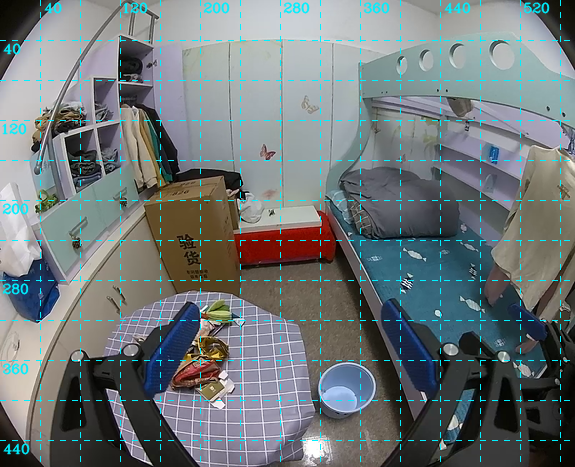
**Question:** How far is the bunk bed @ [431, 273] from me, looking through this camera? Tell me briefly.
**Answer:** 105.6 centimetres.

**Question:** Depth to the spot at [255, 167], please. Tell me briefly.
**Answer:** Roughly 171.1 centimetres from the viewpoint.

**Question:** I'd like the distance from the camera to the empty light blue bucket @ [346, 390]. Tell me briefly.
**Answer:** Looks like 91.6 centimetres.

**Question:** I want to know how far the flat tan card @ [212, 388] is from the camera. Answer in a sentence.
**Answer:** The depth is 36.0 centimetres.

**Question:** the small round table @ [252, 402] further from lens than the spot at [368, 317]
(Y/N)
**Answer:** N

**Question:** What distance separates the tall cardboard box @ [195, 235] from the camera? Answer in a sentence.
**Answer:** It's roughly 118.0 centimetres from the lens.

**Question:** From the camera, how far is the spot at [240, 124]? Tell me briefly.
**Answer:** Somewhere near 150.5 centimetres.

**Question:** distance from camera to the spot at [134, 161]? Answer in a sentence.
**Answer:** The spot at [134, 161] sits about 100.5 centimetres away.

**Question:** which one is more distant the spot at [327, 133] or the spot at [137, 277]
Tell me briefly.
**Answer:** Farther: the spot at [327, 133]

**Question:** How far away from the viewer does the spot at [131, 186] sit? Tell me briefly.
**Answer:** Roughly 103.6 centimetres from the viewpoint.

